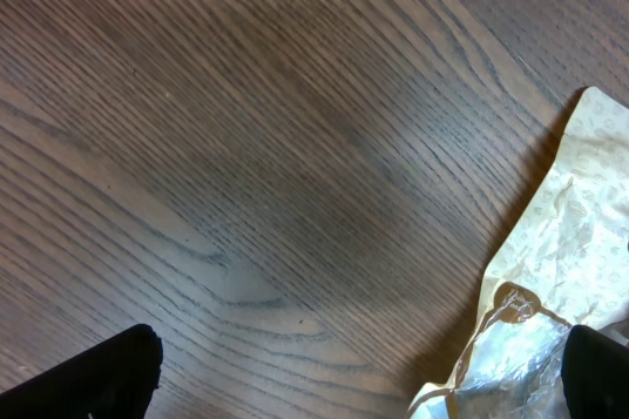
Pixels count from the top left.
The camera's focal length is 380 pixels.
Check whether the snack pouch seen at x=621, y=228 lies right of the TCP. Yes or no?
Yes
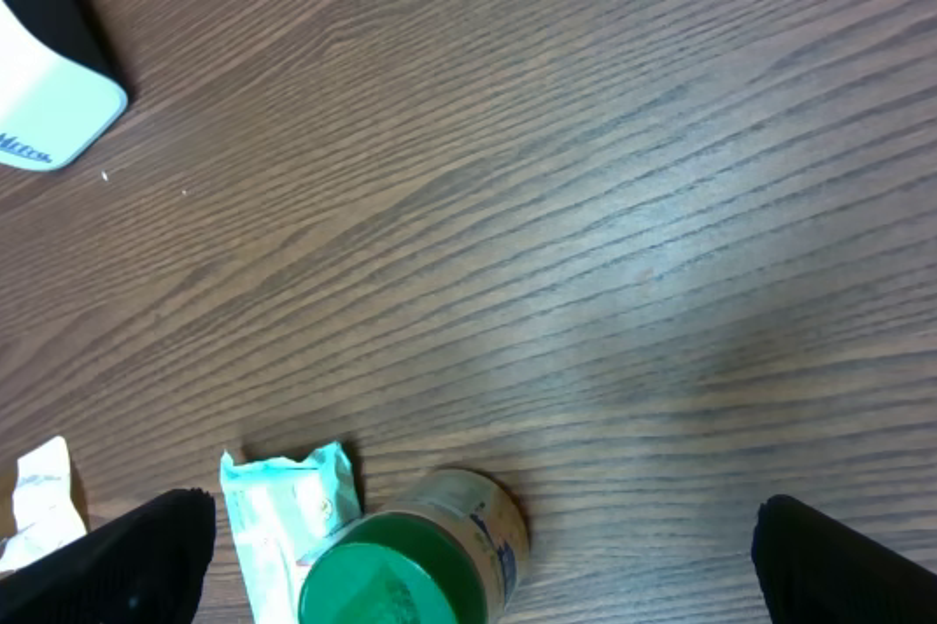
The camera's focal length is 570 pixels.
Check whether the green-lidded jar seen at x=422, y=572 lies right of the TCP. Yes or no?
No
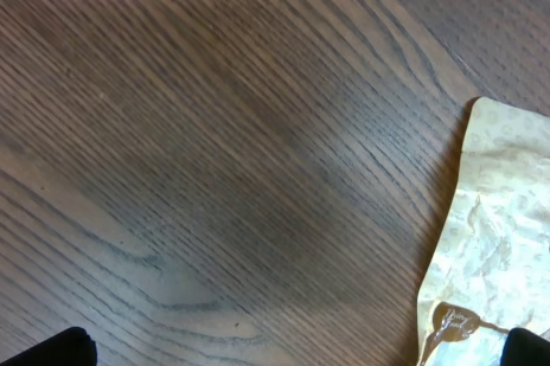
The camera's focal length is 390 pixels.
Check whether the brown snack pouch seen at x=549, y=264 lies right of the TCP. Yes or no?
Yes
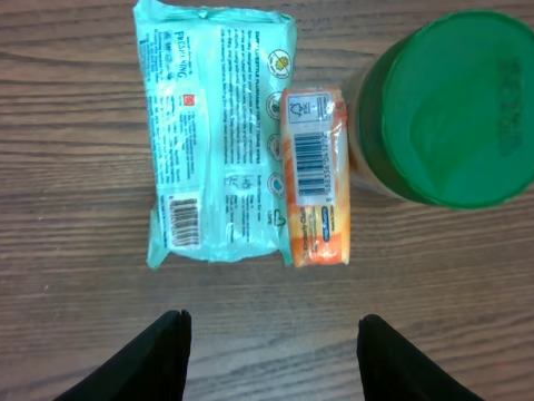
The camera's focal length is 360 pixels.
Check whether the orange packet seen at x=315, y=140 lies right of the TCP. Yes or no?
Yes
